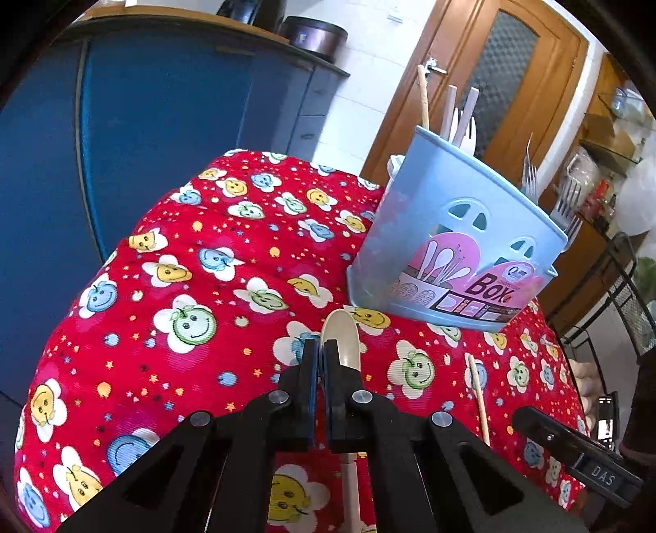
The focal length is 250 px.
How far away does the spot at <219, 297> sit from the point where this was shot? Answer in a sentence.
I'd estimate 6.1 inches.

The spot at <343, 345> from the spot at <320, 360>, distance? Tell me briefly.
About 0.8 inches, straight-line.

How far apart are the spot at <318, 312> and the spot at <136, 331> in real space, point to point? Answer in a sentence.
I'd say 4.9 inches.

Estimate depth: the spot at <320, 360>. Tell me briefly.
4.3 inches, roughly.

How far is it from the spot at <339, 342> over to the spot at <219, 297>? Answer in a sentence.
That's roughly 3.3 inches.

